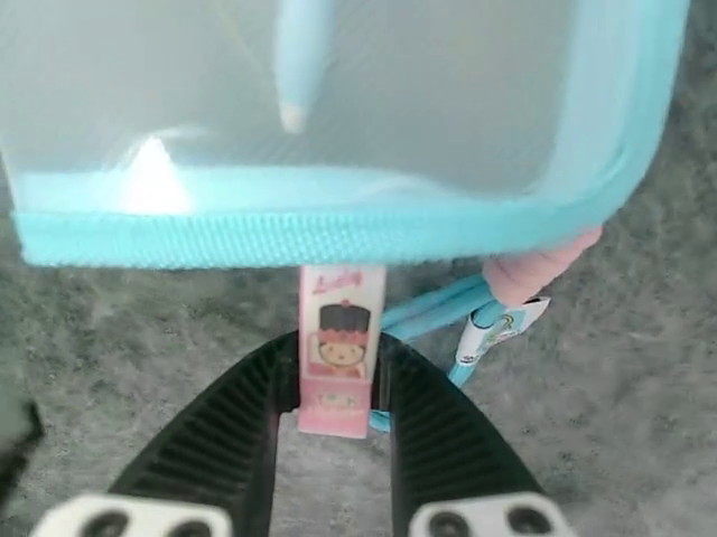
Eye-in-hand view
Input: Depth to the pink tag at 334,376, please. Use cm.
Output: 11.9
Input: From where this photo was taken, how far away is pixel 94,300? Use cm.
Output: 18.2
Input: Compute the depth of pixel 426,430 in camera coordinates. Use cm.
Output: 9.8
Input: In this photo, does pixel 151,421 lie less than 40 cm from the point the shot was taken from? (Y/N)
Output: Y
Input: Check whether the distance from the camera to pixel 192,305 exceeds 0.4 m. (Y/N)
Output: N
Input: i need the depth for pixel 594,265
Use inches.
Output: 6.6
